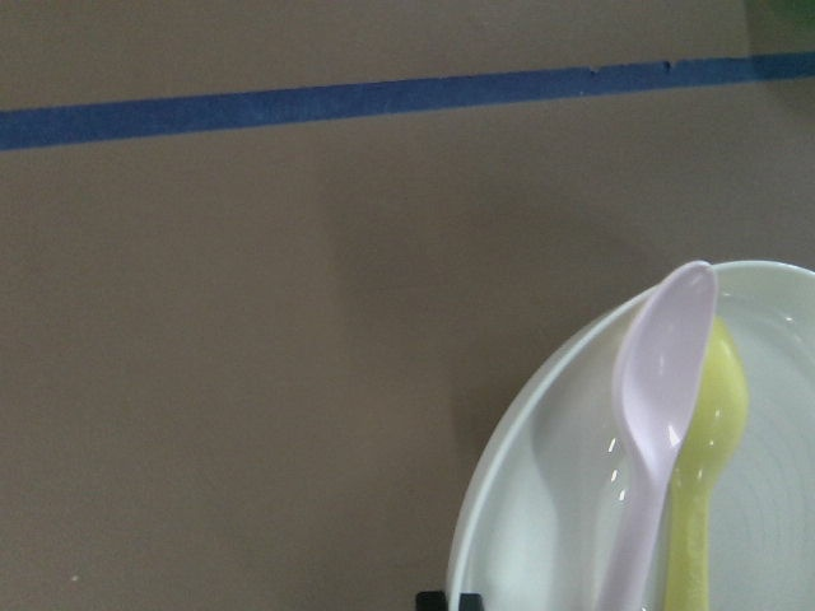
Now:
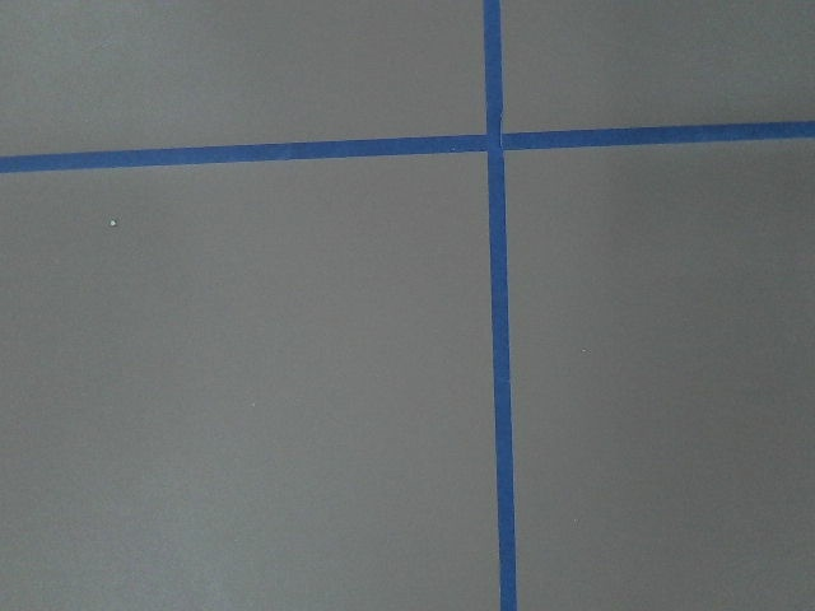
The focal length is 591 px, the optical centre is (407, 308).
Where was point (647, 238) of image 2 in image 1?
[184, 324]
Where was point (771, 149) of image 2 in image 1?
[389, 132]
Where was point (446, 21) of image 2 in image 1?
out of view
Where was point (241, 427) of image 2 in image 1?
out of view
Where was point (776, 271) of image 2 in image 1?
[426, 347]
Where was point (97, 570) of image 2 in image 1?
out of view
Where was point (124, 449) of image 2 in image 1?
out of view
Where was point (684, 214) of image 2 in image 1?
[249, 268]
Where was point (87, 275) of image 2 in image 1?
out of view
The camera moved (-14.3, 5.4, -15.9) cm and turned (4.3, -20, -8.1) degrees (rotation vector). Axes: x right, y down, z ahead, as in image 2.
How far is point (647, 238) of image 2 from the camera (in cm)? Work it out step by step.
Match in image 1: (184, 324)
Lens distortion: small
With the camera's turn undone = (184, 324) rotated by (-4.3, 20, 8.1) degrees = (396, 351)
Parallax in x = 396 - 647 = -251 px
Pixels from centre = 396 - 407 = -11 px
Depth = (focal length * move right - pixels from centre * move ahead) / parallax = (591 * (-14.3) - (-11) * (-15.9)) / (-251) = (-8451.3 - 174.9) / (-251) = -8626.2 / (-251) = 34.4 cm
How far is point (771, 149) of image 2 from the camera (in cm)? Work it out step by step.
Match in image 1: (389, 132)
Lens distortion: small
With the camera's turn undone = (389, 132) rotated by (-4.3, 20, 8.1) degrees = (623, 185)
Parallax in x = 623 - 771 = -148 px
Pixels from centre = 623 - 407 = 216 px
Depth = (focal length * move right - pixels from centre * move ahead) / parallax = (591 * (-14.3) - 216 * (-15.9)) / (-148) = (-8451.3 - (-3434.4)) / (-148) = -5016.9 / (-148) = 33.9 cm
